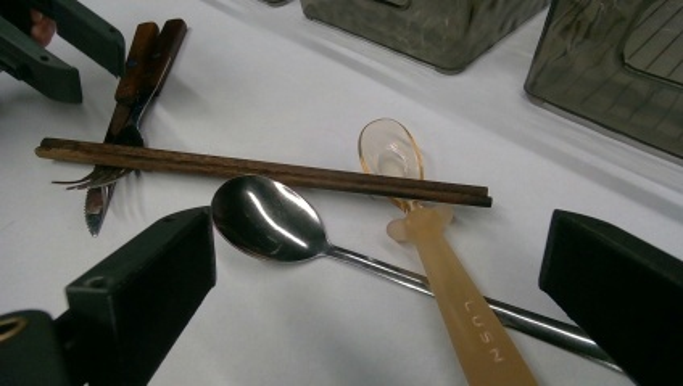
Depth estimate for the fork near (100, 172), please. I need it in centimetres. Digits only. 19.1
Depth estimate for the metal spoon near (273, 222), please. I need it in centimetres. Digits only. 14.4
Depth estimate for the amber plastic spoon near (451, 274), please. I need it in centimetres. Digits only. 12.1
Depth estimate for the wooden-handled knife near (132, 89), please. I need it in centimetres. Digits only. 23.3
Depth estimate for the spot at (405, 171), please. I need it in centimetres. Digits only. 16.6
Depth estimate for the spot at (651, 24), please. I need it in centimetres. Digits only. 17.1
